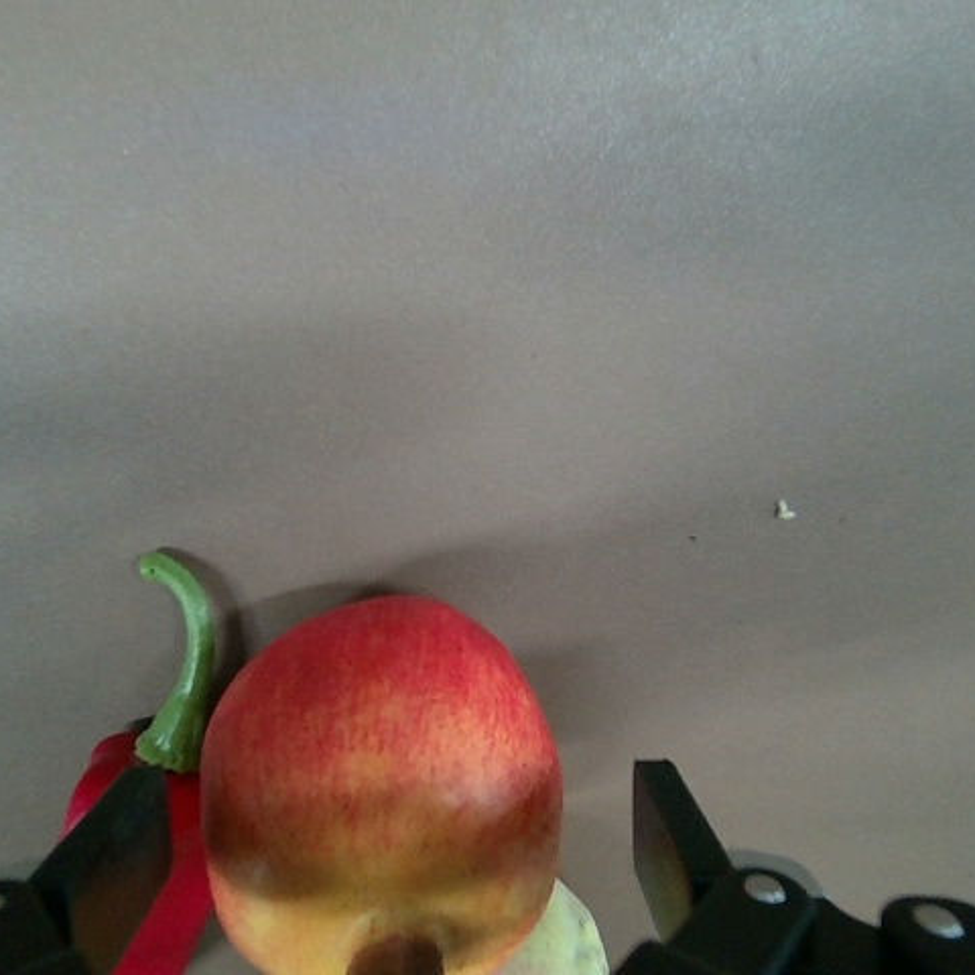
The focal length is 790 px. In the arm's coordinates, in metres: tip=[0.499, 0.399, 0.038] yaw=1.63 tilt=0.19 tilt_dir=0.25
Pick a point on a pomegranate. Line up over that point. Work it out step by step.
Pomegranate: pixel (384, 762)
Spot straight below the gripper: (402, 776)
Offset right in the picture ~ -0.002 m
Offset up in the picture ~ 0.020 m
Picture right, in the arm's axes = (cos(yaw), sin(yaw)) = (cos(1.63), sin(1.63)) = (-0.059, 0.998)
Picture up, in the arm's axes = (-sin(yaw), cos(yaw)) = (-0.998, -0.059)
Move = offset right * picture right + offset up * picture up = -0.002 * (-0.059, 0.998) + 0.020 * (-0.998, -0.059) = (-0.020, -0.003) m
New position = tip + move = (0.499, 0.399) + (-0.020, -0.003) = (0.479, 0.396) m
Length of the move = sqrt((-0.020)**2 + (-0.003)**2) = 0.02022 m
Lined up already (within 0.02 m)? 0.02022 >= 0.02, so no
